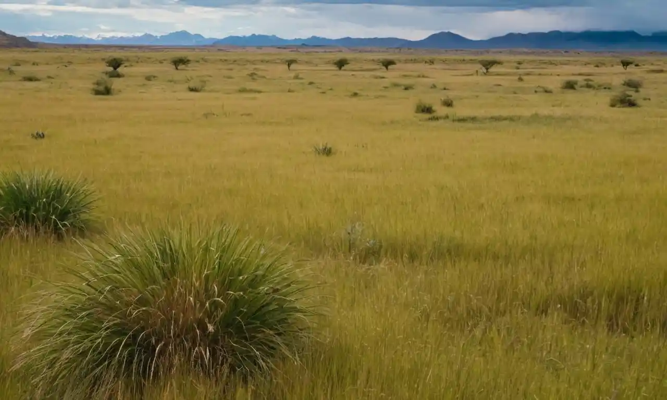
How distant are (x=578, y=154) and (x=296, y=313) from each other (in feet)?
43.0

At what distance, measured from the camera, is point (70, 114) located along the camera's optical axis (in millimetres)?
24500

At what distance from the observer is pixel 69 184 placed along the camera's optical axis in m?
8.16

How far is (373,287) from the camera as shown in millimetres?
5836

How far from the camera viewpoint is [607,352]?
4.59 m

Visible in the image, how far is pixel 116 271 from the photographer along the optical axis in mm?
4402

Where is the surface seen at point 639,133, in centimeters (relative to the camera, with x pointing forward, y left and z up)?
(2105, -1019, 221)

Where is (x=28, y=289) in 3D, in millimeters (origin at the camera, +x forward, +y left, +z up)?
(5418, 2613, -771)

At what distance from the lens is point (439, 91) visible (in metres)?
43.4

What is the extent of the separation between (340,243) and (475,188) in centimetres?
455

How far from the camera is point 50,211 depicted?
7.56 metres

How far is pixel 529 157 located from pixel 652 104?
22.5 meters

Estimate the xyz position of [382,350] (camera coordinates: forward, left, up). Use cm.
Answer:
(418, -32, -100)

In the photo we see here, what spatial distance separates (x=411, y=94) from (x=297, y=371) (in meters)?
38.4

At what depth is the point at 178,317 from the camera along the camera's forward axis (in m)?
4.03

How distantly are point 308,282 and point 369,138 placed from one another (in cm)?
1433

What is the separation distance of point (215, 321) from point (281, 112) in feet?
80.8

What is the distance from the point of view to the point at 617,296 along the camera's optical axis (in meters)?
5.82

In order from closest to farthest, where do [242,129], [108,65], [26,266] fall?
[26,266]
[242,129]
[108,65]

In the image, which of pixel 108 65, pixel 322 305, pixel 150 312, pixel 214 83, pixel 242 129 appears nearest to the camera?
pixel 150 312

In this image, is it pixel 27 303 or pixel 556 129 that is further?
pixel 556 129

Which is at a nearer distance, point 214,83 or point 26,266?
point 26,266
